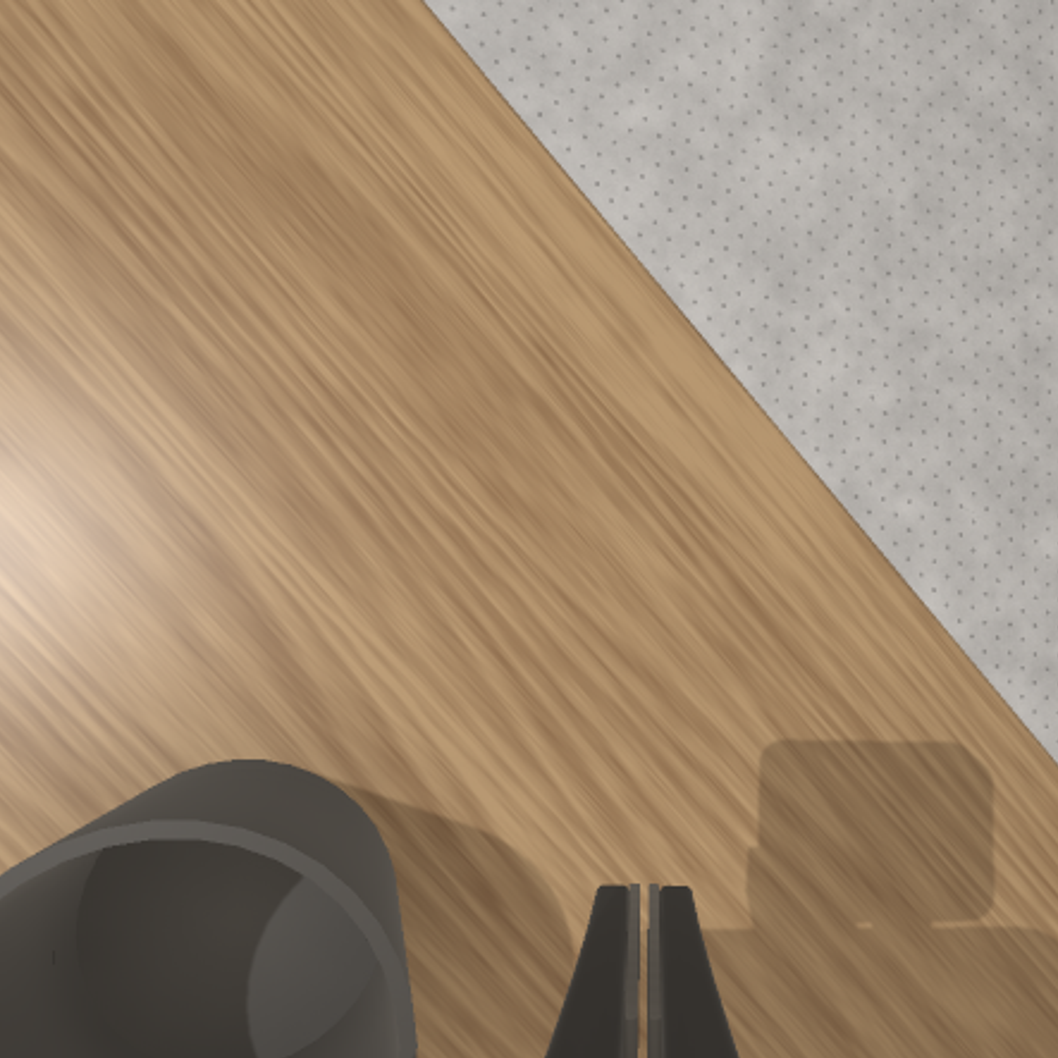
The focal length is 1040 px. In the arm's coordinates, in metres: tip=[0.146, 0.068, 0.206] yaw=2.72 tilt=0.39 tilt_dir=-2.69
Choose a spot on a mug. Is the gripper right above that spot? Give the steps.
Mug: pixel (165, 982)
Going straight down, the gripper lands at: (481, 774)
Error right in the image: about -0.080 m
Error up in the image: about -0.051 m
Image right, in the arm's axes = (cos(yaw), sin(yaw)) = (cos(2.72), sin(2.72)) = (-0.912, 0.409)
Image up, in the arm's axes = (-sin(yaw), cos(yaw)) = (-0.409, -0.912)
Move = error right * image right + error up * image up = -0.080 * (-0.912, 0.409) + (-0.051) * (-0.409, -0.912) = (0.094, 0.014) m
Target = tip + move = (0.146, 0.068) + (0.094, 0.014) = (0.240, 0.082) m
Length of the move = sqrt(0.094^2 + 0.014^2) = 0.095 m
Lined up (within 0.02 m)? 0.095 >= 0.02, so no
